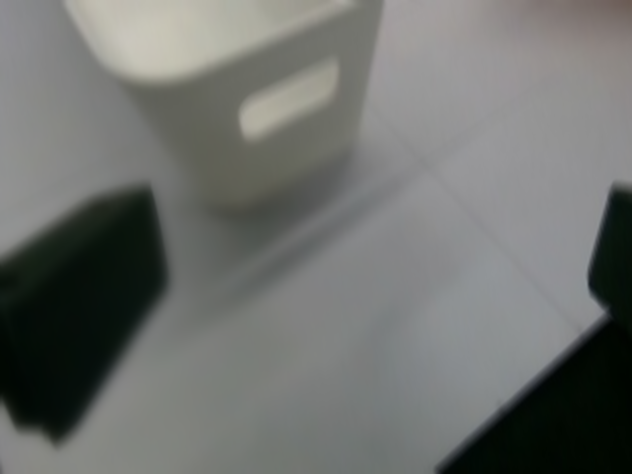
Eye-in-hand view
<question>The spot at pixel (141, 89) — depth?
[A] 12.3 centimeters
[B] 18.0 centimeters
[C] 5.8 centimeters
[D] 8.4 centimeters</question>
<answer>A</answer>
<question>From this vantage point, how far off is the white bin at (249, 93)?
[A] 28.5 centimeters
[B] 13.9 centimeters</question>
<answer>B</answer>
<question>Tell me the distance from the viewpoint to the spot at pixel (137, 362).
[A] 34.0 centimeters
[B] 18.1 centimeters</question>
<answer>B</answer>
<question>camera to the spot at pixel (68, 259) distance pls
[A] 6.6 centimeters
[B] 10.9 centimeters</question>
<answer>A</answer>
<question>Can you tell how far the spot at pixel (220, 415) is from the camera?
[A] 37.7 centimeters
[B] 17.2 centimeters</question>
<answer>B</answer>
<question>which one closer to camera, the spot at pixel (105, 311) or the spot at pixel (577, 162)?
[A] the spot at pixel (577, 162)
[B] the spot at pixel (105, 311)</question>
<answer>B</answer>
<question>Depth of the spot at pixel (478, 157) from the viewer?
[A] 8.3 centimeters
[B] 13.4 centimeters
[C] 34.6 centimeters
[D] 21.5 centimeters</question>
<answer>D</answer>
